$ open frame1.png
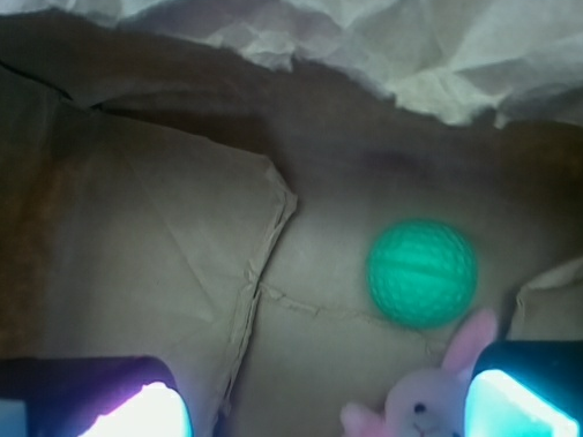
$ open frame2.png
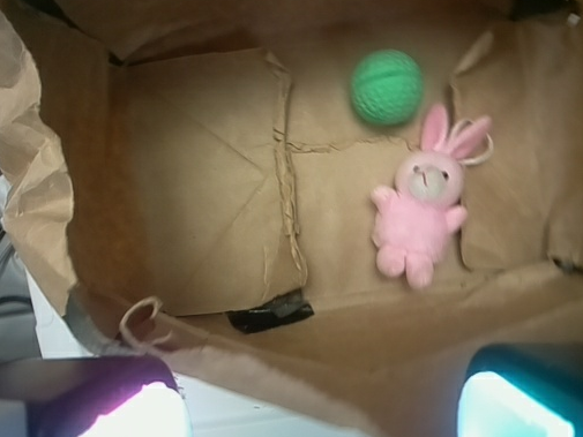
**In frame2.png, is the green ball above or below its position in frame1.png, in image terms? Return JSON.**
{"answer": "above"}

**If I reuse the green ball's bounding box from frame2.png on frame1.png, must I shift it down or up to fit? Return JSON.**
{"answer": "down"}

